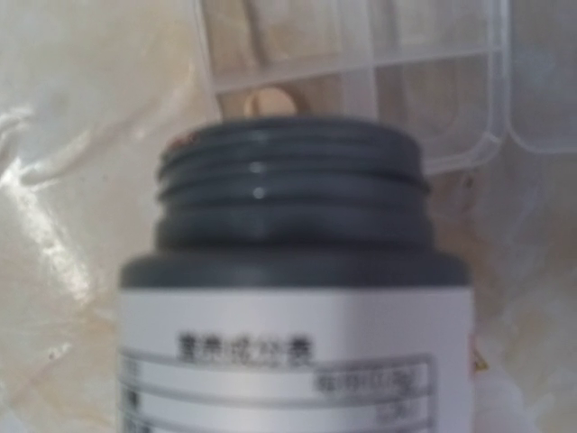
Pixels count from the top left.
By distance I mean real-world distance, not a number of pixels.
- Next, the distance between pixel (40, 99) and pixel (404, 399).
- 0.097 m
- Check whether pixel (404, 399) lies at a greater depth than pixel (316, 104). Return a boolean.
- False
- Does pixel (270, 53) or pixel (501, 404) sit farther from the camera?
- Pixel (501, 404)
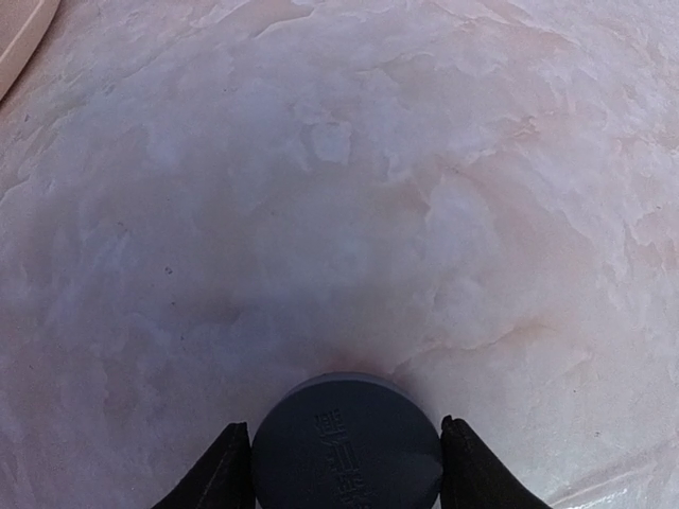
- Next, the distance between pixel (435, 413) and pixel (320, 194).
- 0.078 m
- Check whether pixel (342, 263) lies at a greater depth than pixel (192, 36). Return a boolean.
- False
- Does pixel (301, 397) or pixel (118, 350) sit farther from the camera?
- Pixel (118, 350)
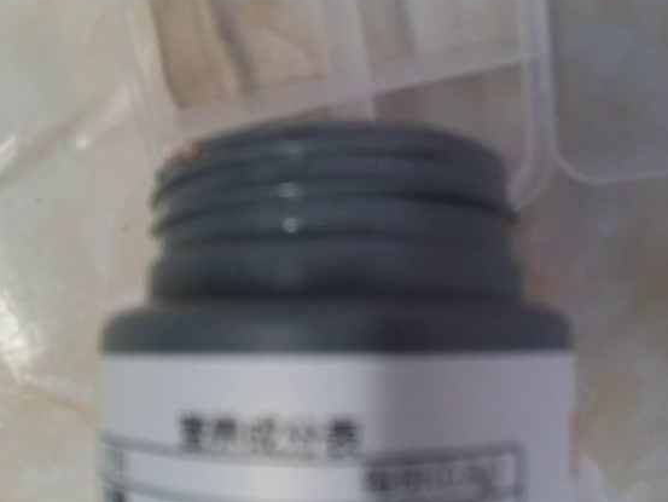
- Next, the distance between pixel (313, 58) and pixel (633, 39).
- 0.069 m
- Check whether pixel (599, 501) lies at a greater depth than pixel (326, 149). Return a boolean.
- True
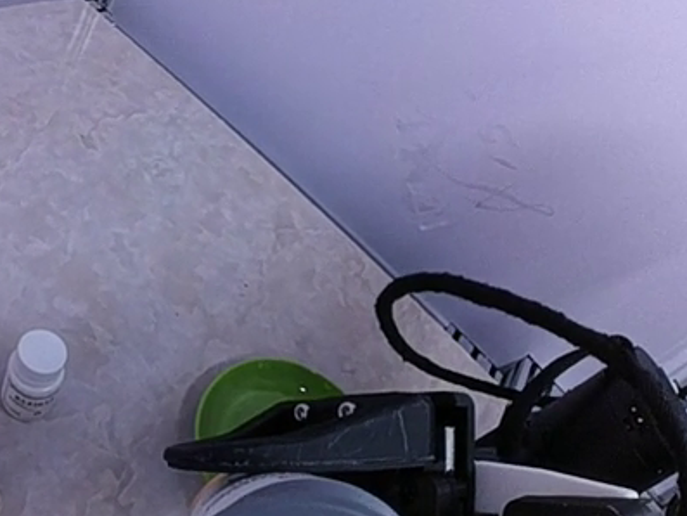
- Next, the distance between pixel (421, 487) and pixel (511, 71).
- 0.512 m
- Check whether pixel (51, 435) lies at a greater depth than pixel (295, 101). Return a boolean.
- False
